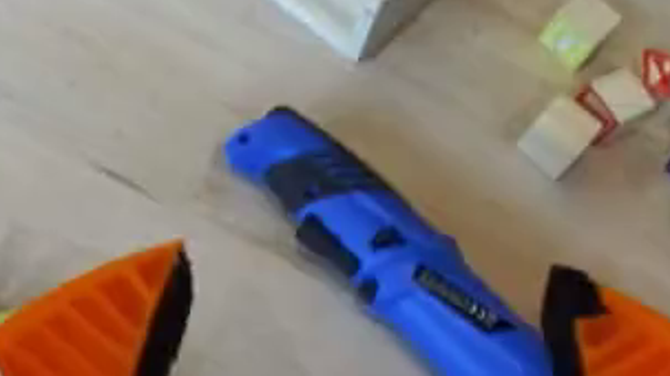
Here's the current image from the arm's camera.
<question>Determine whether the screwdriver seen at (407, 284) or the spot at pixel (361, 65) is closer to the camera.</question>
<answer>screwdriver seen at (407, 284)</answer>
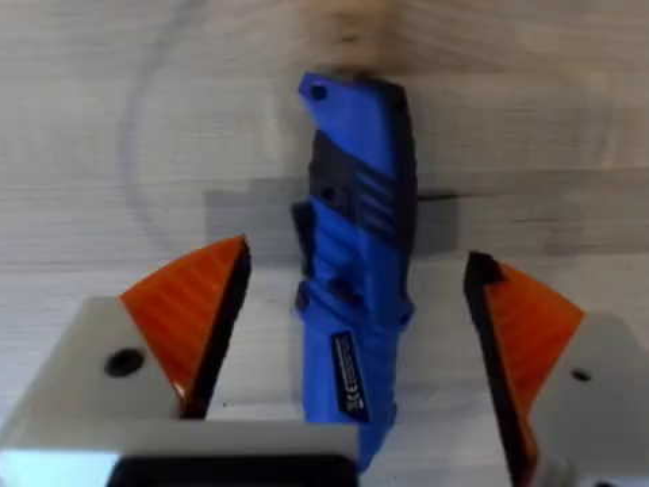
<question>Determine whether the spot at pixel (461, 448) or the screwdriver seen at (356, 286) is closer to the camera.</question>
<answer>screwdriver seen at (356, 286)</answer>
